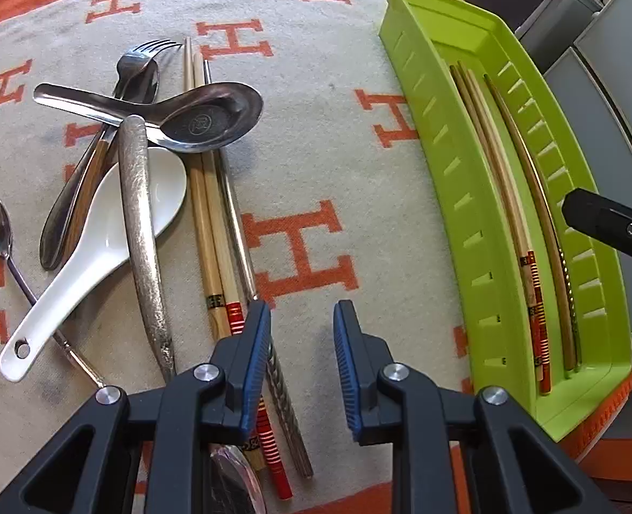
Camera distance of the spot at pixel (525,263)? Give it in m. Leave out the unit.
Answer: 0.173
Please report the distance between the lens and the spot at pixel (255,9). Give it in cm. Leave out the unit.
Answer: 19.1
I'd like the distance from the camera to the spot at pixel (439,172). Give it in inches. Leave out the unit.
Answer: 6.8
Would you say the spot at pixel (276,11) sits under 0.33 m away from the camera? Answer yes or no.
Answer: yes
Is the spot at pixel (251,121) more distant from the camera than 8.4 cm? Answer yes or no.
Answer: yes
